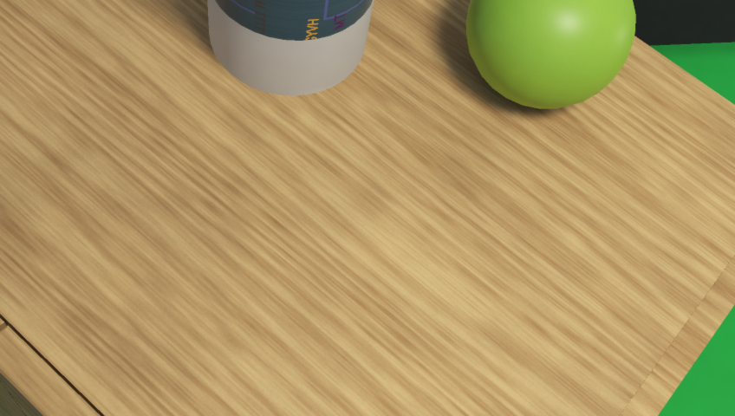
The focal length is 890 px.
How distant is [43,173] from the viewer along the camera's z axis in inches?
14.96

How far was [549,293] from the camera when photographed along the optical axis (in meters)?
0.38

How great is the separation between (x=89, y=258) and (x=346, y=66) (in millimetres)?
144

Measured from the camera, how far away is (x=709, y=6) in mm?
924

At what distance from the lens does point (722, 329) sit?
3.059 ft

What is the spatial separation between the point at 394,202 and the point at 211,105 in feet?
0.31

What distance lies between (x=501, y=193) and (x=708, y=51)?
826 mm

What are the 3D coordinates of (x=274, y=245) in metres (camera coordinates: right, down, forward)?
(-0.039, 0.016, 0.377)

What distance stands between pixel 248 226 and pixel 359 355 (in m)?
0.07

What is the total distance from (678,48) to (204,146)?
0.87 metres

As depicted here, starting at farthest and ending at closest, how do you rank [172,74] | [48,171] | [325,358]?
[172,74], [48,171], [325,358]

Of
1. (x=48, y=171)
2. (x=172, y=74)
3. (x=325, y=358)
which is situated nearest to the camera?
(x=325, y=358)

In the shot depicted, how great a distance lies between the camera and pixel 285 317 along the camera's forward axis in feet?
1.19

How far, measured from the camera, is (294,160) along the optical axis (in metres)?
0.40

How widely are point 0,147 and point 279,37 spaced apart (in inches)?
5.08

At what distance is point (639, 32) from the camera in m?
0.95

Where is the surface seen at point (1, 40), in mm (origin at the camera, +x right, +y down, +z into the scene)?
(-168, -77, 410)

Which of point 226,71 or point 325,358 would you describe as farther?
point 226,71

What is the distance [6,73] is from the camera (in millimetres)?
402

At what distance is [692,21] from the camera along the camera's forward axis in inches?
37.10

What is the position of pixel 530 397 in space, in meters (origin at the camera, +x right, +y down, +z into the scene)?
(0.065, 0.076, 0.359)

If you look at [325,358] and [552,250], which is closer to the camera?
[325,358]
